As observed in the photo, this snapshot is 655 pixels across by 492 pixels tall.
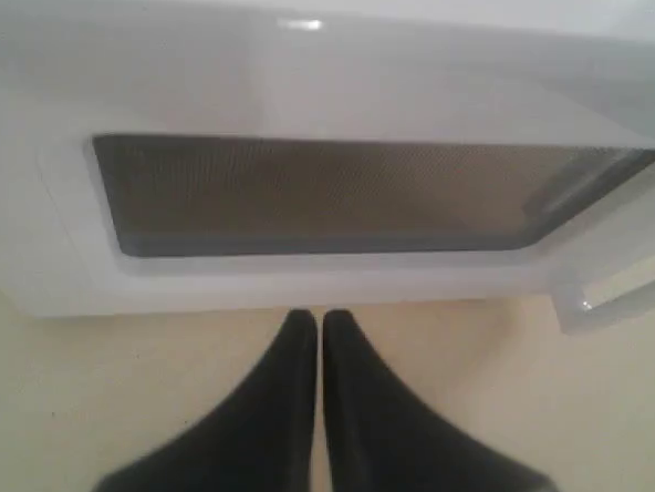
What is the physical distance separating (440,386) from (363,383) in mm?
298

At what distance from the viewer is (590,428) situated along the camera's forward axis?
14.75 inches

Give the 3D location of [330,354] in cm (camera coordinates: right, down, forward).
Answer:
(0.0, 1.9, 9.6)

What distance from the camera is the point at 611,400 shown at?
1.270 ft

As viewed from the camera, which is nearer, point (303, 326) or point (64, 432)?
point (303, 326)

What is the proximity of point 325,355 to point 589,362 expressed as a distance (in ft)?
1.166

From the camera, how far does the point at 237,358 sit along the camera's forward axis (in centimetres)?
34.3

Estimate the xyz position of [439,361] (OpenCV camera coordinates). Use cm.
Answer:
(7.6, 7.8, 37.2)

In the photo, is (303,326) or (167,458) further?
(303,326)

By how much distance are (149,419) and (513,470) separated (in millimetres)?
297

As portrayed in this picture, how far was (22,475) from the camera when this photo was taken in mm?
292

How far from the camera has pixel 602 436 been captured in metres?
0.374

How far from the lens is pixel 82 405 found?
0.313m

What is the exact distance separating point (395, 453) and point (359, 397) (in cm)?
1.7

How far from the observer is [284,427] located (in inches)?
2.77

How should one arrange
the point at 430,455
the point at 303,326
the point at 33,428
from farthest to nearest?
the point at 33,428 > the point at 303,326 > the point at 430,455

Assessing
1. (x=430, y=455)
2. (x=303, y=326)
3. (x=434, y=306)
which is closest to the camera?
(x=430, y=455)

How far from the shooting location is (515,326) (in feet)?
1.298

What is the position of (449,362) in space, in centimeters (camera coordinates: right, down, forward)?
(8.3, 7.9, 37.3)

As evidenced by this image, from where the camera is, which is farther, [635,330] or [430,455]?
[635,330]

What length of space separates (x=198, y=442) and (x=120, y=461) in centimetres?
27.5

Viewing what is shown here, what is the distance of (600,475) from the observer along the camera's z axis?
1.189 ft

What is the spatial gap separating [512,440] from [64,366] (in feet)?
0.919
